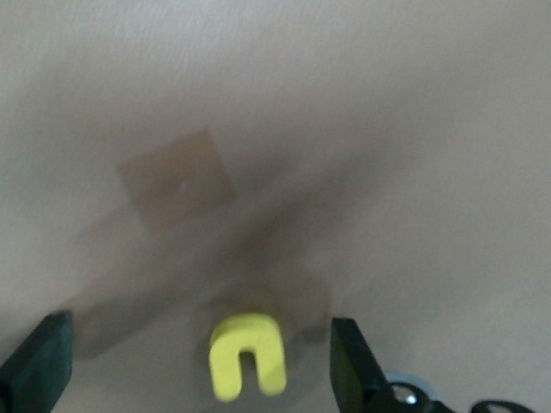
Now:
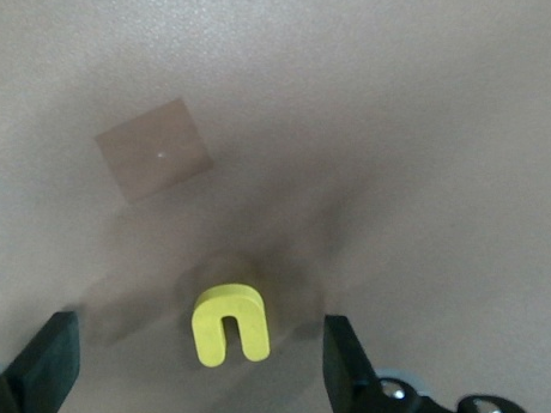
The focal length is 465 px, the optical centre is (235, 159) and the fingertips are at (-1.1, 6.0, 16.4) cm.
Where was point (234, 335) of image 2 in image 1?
[250, 368]
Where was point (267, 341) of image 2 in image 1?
[284, 374]
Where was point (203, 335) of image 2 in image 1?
[220, 369]
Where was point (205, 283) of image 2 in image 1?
[222, 311]
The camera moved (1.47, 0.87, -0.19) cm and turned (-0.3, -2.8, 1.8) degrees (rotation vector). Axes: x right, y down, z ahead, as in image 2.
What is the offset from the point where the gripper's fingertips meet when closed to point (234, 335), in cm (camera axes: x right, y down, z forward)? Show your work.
Same point in image 1: (250, 368)
Lens distortion: small
Corrected for the turn = (250, 368) rotated by (0.3, 2.8, -1.8) degrees = (279, 365)
Parallax in x = 279 - 234 = 45 px
Pixels from centre = 279 - 235 = 44 px
Depth = (focal length × move right - pixels from centre × move ahead) / parallax = (465 × 1.47 - 44 × (-0.19)) / 45 = (683.55 - (-8.36)) / 45 = 691.91 / 45 = 15.4 cm
Right of the camera = (x - centre x) × depth / focal length = (234 - 235) × 15.4 / 465 = 0.0 cm
Down from the camera = (y - centre y) × depth / focal length = (335 - 159) × 15.4 / 465 = 5.8 cm
Offset = (right, down, depth) - fingertips = (0.0, 5.8, 15.4) - (-1.1, 6.0, 16.4) = (1.1, -0.2, -1.0) cm
Between the fingers? yes
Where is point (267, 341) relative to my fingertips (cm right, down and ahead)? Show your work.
Same point in image 1: (284, 374)
Lens distortion: small
Corrected for the turn = (284, 374) rotated by (0.3, 2.8, -1.8) degrees = (314, 370)
Parallax in x = 314 - 267 = 47 px
Pixels from centre = 314 - 235 = 79 px
Depth = (focal length × move right - pixels from centre × move ahead) / parallax = (465 × 1.47 - 79 × (-0.19)) / 47 = (683.55 - (-15.01)) / 47 = 698.56 / 47 = 14.9 cm
Right of the camera = (x - centre x) × depth / focal length = (267 - 235) × 14.9 / 465 = 1.0 cm
Down from the camera = (y - centre y) × depth / focal length = (341 - 159) × 14.9 / 465 = 5.8 cm
Offset = (right, down, depth) - fingertips = (1.0, 5.8, 14.9) - (-1.1, 6.0, 16.4) = (2.1, -0.2, -1.5) cm
Between the fingers? maybe
